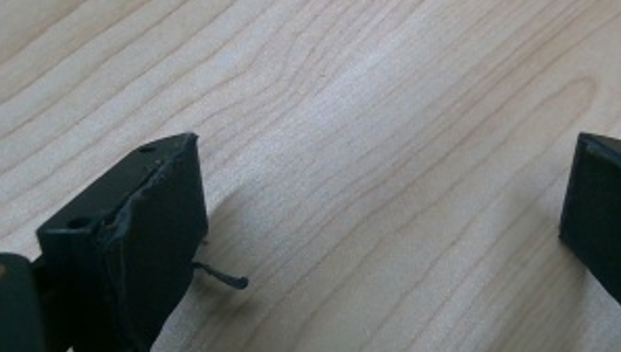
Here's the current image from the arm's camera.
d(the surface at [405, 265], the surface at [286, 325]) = 1 inch.
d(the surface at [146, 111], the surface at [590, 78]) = 4 inches.
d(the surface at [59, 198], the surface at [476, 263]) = 4 inches.
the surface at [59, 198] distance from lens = 4 inches.
